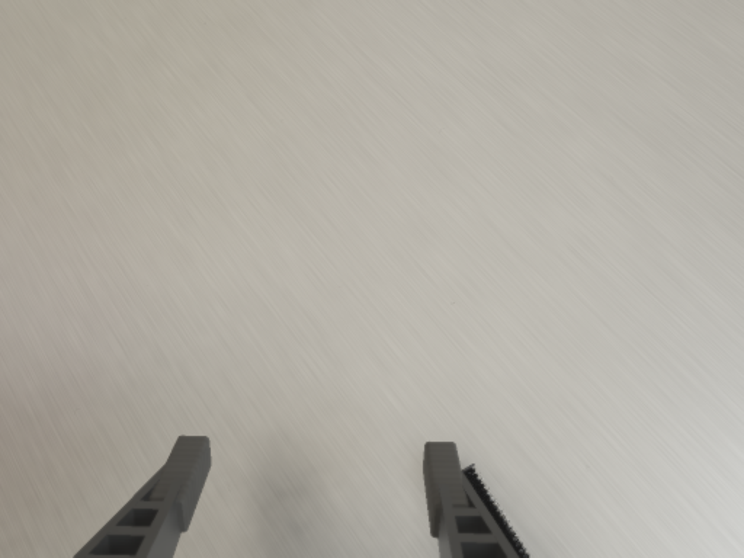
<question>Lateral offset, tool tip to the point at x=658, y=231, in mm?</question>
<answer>right: 104</answer>
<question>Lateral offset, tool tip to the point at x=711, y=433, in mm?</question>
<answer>right: 108</answer>
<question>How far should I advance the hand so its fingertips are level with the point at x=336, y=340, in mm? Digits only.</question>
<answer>47</answer>
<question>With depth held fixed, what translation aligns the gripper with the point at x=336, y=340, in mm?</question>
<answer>right: 3 and up: 7</answer>
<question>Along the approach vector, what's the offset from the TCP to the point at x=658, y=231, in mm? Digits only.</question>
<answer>55</answer>
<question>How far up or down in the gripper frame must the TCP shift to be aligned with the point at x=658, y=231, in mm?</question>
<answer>up: 40</answer>
